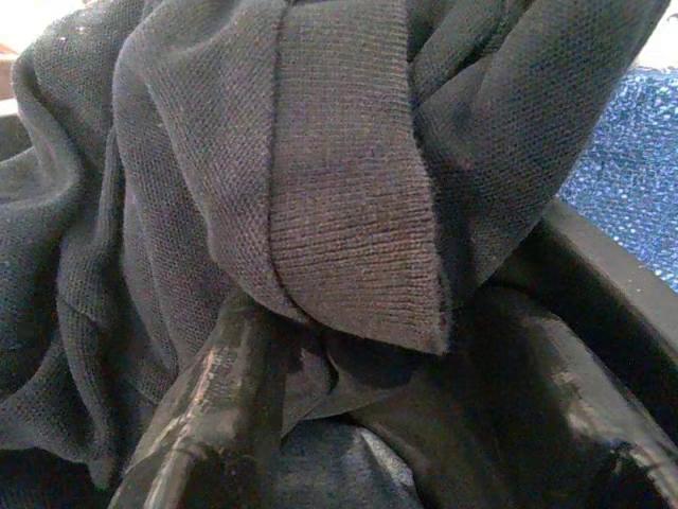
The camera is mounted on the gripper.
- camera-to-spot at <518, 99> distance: 6 cm
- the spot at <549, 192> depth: 7 cm
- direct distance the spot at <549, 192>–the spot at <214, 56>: 6 cm
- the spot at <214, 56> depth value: 7 cm
